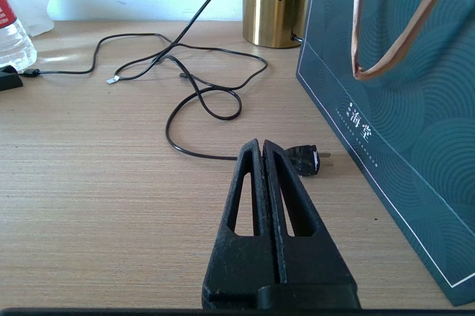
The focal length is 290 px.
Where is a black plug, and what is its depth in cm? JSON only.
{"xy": [304, 159], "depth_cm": 28.5}
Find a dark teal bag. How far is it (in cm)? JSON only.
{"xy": [421, 132], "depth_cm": 20.9}
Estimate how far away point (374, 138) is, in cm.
26.4
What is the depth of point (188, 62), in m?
0.449
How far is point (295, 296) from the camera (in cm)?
6.2
